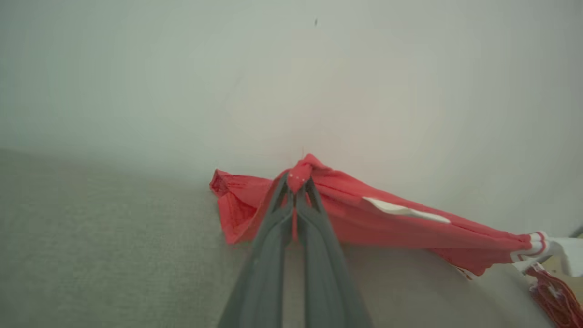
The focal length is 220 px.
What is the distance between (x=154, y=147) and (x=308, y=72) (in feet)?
0.962

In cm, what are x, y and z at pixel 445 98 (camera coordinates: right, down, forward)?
(30.6, -15.0, 43.5)

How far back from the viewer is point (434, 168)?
52.5 centimetres

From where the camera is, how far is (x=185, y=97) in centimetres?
34.6

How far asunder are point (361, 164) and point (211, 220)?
33.3cm

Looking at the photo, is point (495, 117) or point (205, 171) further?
point (495, 117)

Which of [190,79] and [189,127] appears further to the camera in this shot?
[189,127]

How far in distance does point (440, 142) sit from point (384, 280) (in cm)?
34.8

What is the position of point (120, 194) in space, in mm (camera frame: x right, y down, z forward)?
(-202, 25, 250)

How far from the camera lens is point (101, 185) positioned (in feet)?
0.814

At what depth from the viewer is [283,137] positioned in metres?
0.412

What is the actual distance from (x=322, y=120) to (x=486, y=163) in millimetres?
468

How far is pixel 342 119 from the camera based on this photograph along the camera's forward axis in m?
0.416

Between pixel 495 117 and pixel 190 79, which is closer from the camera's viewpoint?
pixel 190 79

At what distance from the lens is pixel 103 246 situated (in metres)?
0.190

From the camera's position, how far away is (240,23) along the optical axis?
0.312 meters

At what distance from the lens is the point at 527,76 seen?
0.444 m

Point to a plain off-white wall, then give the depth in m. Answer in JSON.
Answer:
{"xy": [182, 68], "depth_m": 0.326}
